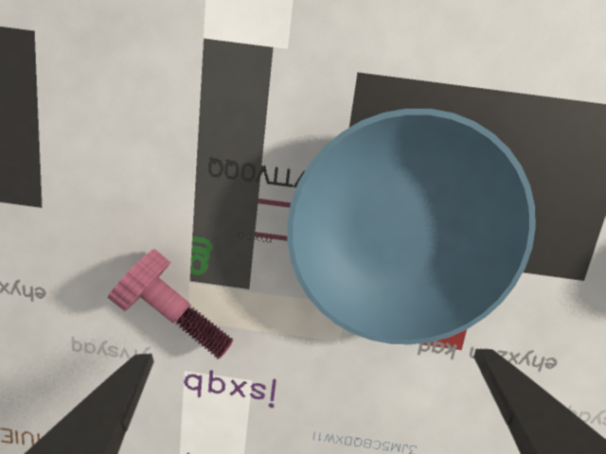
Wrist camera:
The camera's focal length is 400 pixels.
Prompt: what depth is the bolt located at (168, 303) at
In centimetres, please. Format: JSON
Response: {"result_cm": 23.7}

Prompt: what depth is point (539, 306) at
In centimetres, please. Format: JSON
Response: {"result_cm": 25.4}

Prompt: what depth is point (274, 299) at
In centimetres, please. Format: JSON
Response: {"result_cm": 26.2}

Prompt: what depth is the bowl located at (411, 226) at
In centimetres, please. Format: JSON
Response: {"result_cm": 24.1}

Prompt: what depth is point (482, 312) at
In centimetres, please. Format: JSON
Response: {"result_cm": 22.3}

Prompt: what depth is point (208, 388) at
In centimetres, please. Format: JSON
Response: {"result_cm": 28.1}

